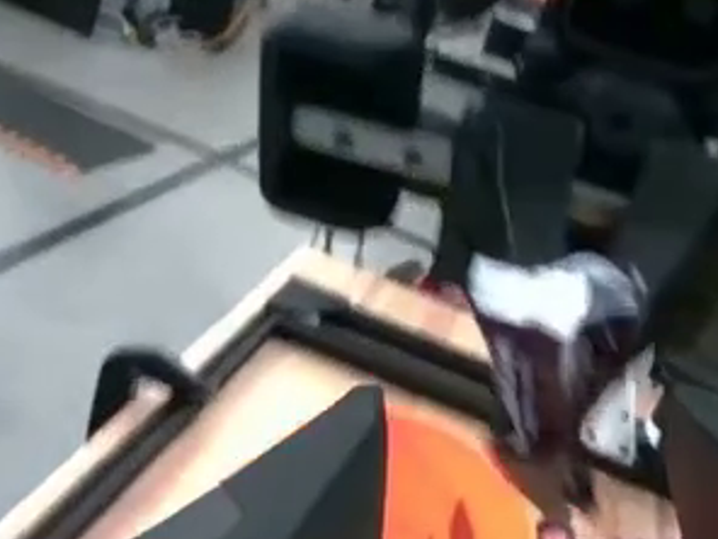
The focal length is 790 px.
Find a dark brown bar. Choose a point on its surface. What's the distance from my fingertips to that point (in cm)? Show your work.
Where the fingertips would meet: pixel (531, 419), depth: about 11.0 cm
Dark brown bar: pixel (556, 345), depth: about 14.4 cm
Forward = object depth - fingertip depth = 14.4 - 11.0 = 3.4 cm
Right of the fingertips: about 0.8 cm
Down from the fingertips: about -0.7 cm
Total distance = sqrt(forward^2 + right^2 + down^2) = sqrt(3.4^2 + 0.8^2 + (-0.7)^2) = 3.6 cm
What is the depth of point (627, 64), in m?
0.207
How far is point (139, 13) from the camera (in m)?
4.147
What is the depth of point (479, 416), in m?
0.689
